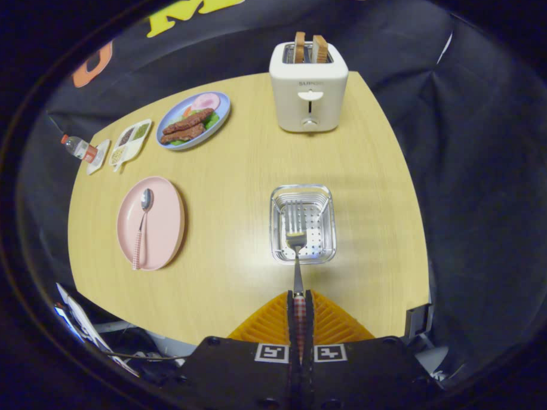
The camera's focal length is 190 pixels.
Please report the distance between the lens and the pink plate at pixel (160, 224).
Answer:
354 millimeters
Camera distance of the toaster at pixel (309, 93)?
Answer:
251 millimeters
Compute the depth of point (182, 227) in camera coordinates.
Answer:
329 millimeters
